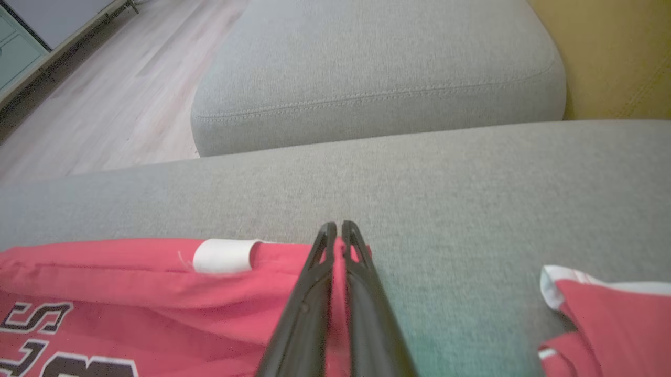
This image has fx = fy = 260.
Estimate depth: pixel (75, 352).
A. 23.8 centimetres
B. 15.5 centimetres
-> B. 15.5 centimetres
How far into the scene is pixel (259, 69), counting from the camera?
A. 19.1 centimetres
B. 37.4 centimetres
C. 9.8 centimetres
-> B. 37.4 centimetres
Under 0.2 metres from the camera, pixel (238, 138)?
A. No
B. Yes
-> A. No
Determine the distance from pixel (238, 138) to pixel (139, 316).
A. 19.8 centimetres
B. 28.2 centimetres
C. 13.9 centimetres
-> B. 28.2 centimetres
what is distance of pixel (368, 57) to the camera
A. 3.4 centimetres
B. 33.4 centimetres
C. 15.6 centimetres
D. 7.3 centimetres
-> B. 33.4 centimetres
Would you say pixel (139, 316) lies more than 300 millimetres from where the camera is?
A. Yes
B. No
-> B. No
